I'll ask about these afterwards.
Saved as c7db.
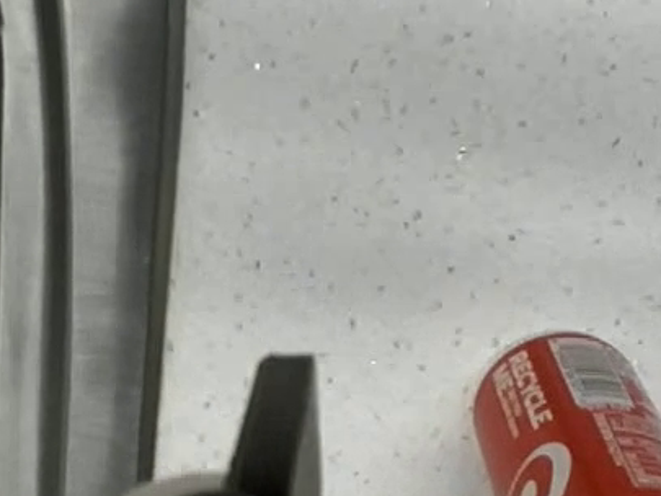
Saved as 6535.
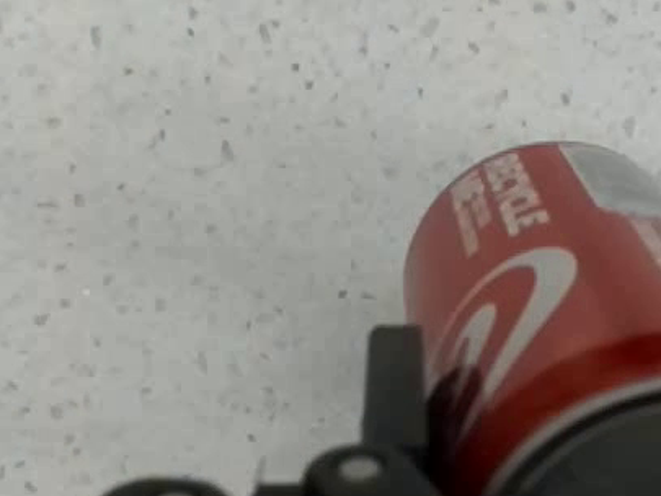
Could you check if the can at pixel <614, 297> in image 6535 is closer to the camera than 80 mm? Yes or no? No
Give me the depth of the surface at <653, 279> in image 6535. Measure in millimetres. 153
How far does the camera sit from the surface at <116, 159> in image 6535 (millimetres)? 266
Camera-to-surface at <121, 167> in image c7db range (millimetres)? 338
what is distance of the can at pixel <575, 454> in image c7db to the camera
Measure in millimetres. 327
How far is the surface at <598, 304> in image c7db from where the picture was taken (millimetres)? 383
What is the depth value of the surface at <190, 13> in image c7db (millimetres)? 334
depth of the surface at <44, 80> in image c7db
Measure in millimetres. 325
